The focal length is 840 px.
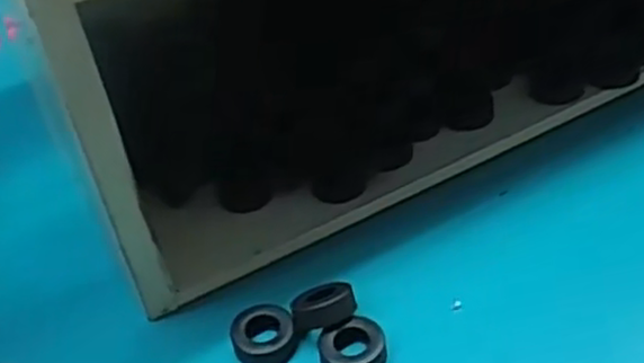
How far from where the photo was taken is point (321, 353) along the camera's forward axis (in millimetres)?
483

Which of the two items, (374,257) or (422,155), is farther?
(422,155)

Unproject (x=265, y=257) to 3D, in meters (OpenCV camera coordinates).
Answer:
(-0.038, 0.050, 0.553)

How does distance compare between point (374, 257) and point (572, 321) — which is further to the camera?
point (374, 257)

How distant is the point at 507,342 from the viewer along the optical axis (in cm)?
49.0

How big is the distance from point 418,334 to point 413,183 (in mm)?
135

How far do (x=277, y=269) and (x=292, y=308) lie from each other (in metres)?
0.05

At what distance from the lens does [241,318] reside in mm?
503

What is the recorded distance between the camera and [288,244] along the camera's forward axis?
56.0 centimetres

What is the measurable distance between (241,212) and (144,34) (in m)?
0.31

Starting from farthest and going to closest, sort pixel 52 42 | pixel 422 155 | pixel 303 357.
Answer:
pixel 422 155 → pixel 303 357 → pixel 52 42

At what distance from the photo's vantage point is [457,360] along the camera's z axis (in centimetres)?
48.7

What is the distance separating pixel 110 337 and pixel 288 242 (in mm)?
130

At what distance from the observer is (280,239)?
1.847 ft

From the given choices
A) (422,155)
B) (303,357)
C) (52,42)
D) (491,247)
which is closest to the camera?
(52,42)

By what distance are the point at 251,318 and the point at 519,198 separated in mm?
213

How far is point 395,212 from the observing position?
0.59 m

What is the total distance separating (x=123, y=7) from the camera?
797mm

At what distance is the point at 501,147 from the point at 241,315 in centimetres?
24.8

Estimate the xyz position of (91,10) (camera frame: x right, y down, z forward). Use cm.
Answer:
(-22.1, -16.3, 79.3)

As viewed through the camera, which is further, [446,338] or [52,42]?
[446,338]

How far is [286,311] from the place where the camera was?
1.639 feet

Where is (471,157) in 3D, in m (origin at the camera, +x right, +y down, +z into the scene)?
(0.110, -0.018, 0.624)
